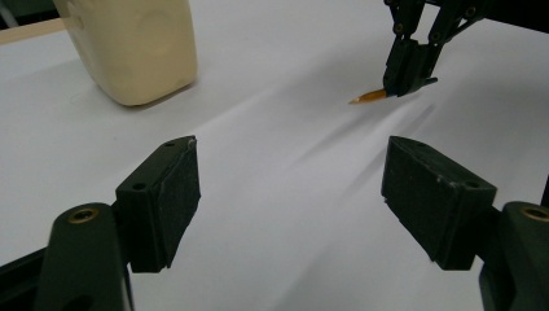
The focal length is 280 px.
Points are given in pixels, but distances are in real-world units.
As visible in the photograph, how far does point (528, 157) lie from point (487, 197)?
0.787 ft

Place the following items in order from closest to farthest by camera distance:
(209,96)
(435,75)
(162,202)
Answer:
(162,202) < (209,96) < (435,75)

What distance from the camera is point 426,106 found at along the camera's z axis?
28.3 centimetres

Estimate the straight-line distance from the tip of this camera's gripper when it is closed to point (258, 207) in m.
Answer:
0.092

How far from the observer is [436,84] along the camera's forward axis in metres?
0.315

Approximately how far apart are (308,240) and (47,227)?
16.0cm

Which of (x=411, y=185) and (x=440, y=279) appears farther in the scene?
(x=440, y=279)

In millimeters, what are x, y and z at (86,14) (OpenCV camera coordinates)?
(-127, -95, 188)

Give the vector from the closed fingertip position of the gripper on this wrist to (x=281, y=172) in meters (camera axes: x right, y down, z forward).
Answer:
(0.001, 0.018, 0.103)

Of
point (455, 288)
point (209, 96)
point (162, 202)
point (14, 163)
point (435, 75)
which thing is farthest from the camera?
point (435, 75)

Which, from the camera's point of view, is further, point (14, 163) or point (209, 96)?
point (209, 96)

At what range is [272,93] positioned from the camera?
0.919 ft

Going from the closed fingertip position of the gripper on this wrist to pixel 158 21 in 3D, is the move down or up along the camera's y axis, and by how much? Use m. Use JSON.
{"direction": "up", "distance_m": 0.098}

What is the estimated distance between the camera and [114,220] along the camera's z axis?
0.220 feet

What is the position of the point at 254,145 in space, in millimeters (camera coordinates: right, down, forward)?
(-16, -8, 229)

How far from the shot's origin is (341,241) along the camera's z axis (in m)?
0.176

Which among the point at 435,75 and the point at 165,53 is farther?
the point at 435,75

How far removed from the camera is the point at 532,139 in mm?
259

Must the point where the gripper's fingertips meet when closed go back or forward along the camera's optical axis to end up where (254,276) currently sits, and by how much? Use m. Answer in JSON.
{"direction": "forward", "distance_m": 0.050}

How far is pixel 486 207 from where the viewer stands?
71 mm

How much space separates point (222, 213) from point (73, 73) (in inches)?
9.17

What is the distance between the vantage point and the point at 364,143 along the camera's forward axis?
240 mm

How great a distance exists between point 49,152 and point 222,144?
0.129 m

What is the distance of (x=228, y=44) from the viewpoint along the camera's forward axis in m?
0.345

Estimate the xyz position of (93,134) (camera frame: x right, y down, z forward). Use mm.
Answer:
(-147, -18, 227)

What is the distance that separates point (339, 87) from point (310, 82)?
32 millimetres

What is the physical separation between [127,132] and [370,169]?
0.199m
